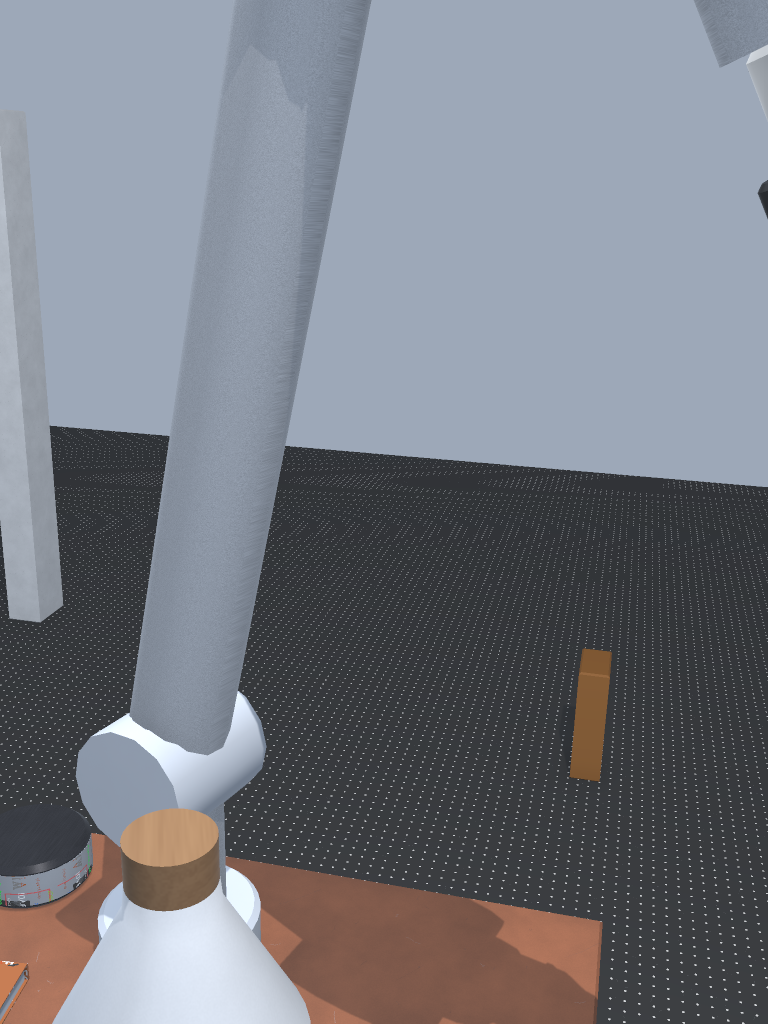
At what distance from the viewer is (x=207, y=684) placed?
62.3 cm

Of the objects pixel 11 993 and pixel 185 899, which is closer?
pixel 185 899

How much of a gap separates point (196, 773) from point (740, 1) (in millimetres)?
490

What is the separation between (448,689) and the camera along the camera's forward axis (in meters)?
2.884

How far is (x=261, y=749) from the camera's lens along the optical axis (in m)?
0.693

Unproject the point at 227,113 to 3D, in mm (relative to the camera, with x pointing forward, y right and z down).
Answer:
(501, -73, -187)

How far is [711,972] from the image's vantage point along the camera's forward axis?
1895 millimetres

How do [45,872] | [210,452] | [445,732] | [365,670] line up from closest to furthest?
1. [210,452]
2. [45,872]
3. [445,732]
4. [365,670]

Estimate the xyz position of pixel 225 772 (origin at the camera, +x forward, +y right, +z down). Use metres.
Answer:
(0.661, -0.098, 0.161)

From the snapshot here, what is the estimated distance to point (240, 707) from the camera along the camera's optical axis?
0.687 meters

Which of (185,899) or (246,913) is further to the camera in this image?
(246,913)

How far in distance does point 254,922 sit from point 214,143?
48.7 centimetres

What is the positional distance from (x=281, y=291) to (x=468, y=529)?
11.918 ft

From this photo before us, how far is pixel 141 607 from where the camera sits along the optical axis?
11.004ft

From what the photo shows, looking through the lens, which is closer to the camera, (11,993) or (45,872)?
(11,993)

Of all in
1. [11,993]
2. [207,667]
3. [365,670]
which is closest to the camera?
[207,667]

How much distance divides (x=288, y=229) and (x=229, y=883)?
0.455 metres

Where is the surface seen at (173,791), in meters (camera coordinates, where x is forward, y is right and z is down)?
(0.621, -0.123, 0.163)

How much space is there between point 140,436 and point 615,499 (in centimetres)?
238.0

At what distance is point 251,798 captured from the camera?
237.3cm

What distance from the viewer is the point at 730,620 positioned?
3.367 m

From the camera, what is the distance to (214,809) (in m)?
0.673

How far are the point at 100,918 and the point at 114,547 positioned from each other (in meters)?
3.253
